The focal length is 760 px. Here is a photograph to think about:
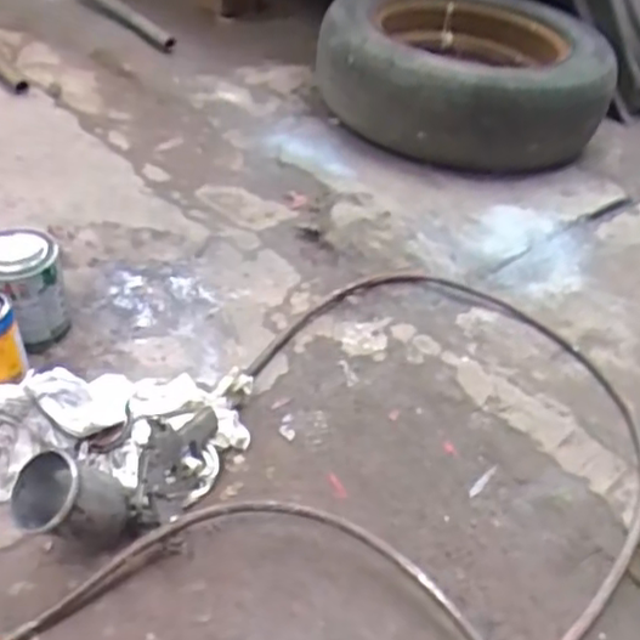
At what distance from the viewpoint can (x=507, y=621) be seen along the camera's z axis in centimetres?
79.3

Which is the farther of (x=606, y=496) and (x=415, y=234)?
(x=415, y=234)

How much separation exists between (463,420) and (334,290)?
272mm

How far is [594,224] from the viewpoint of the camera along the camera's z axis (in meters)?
1.33

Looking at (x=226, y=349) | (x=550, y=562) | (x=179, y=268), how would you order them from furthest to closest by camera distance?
(x=179, y=268), (x=226, y=349), (x=550, y=562)

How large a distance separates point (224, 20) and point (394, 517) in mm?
1686

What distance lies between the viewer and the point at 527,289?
1172 millimetres

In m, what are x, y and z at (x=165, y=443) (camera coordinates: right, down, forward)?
(-0.164, 0.132, 0.807)

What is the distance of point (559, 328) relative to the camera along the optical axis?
3.649 ft

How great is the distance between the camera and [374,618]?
0.78 meters

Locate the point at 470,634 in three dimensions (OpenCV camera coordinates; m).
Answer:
(0.152, 0.318, 0.764)

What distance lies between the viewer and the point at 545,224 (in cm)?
131.1

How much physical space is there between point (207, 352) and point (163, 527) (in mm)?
291

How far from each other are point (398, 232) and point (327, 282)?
0.17m

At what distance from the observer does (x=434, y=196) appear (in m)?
1.34

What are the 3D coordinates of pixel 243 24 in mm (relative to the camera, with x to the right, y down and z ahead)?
(-215, -831, 2139)

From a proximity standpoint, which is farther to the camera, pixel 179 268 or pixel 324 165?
pixel 324 165

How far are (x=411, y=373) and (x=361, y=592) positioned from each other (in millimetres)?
310

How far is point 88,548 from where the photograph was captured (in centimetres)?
80.0

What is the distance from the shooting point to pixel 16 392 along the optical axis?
0.87m

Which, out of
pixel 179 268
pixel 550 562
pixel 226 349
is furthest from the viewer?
pixel 179 268

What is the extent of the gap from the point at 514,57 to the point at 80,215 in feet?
3.17

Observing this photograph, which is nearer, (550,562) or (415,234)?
(550,562)
